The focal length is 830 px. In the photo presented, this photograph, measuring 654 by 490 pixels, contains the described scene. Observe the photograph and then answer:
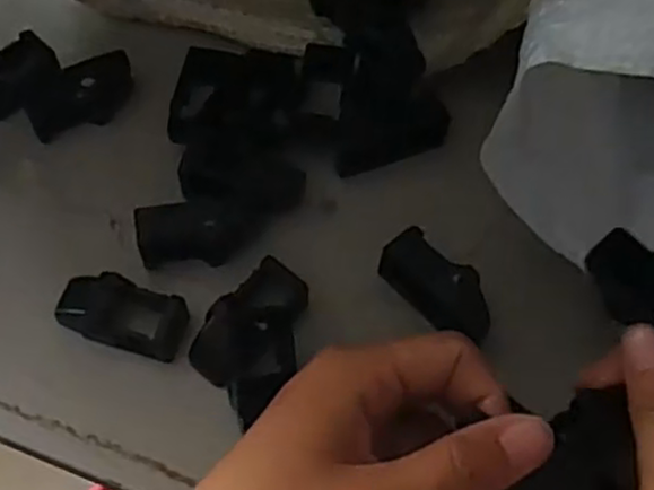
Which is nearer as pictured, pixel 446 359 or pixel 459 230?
pixel 446 359

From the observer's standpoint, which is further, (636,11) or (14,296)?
(14,296)

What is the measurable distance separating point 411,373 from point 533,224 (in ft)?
0.31

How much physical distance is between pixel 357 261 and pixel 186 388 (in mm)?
87

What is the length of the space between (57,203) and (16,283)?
1.54 inches

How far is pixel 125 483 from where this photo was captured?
0.29 m

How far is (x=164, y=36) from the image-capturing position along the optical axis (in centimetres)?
38.4

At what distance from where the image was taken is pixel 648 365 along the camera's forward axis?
259 mm

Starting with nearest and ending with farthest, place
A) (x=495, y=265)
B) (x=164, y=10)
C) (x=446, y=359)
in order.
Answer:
(x=446, y=359) < (x=495, y=265) < (x=164, y=10)

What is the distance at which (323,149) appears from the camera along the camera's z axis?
1.147ft

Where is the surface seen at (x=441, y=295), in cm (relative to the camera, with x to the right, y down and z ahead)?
(4.3, 1.9, 31.4)

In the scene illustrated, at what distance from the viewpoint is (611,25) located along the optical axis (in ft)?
0.82

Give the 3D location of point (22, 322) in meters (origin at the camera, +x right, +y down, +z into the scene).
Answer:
(-0.118, 0.030, 0.313)

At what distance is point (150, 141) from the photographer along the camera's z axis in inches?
14.13

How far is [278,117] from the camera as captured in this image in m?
0.35

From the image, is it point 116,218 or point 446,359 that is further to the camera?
point 116,218

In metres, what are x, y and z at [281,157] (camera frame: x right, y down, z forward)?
(-0.019, -0.036, 0.345)

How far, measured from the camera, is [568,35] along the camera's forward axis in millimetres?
251

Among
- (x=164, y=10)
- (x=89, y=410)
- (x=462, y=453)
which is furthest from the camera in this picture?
(x=164, y=10)

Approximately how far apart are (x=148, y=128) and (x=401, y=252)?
0.417 feet

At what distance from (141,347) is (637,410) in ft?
0.56

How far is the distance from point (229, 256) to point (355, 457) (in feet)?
0.41

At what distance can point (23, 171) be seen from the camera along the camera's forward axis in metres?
0.35
